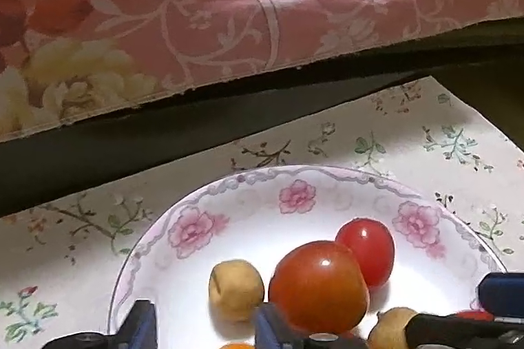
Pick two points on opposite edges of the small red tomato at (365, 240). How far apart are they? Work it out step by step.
Physical span ≈ 3.1 cm
Edge pixels: (352, 220), (390, 275)
Span in the image = √((390 − 352)² + (275 − 220)²) = 67 px
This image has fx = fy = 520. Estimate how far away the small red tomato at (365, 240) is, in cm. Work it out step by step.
Depth = focal length × physical span / span in the image = 520 × 3.1 / 67 = 24.1 cm
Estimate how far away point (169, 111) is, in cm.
27.4
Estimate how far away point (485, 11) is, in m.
0.332
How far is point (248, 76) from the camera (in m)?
0.279
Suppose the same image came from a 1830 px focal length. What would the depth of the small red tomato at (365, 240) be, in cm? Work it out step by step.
Depth = focal length × physical span / span in the image = 1830 × 3.1 / 67 = 84.7 cm
